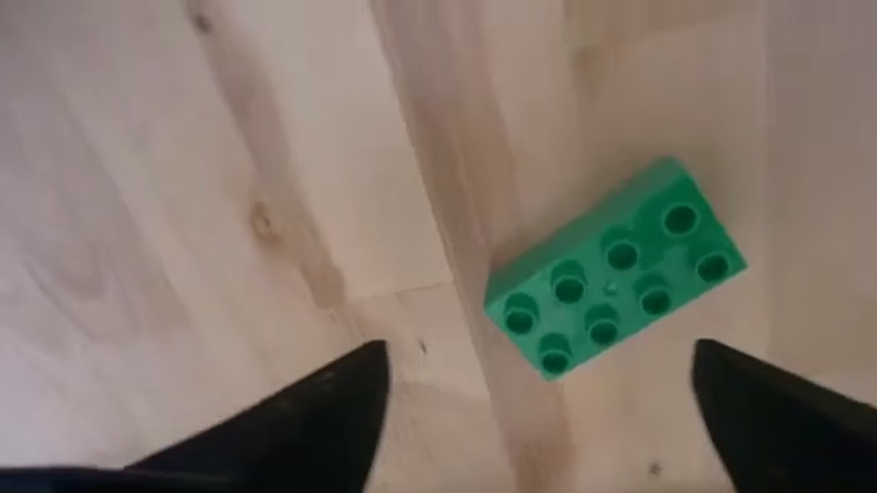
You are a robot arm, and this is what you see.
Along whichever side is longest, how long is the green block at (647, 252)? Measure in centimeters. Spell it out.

Six centimetres.

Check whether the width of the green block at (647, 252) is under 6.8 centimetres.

Yes.

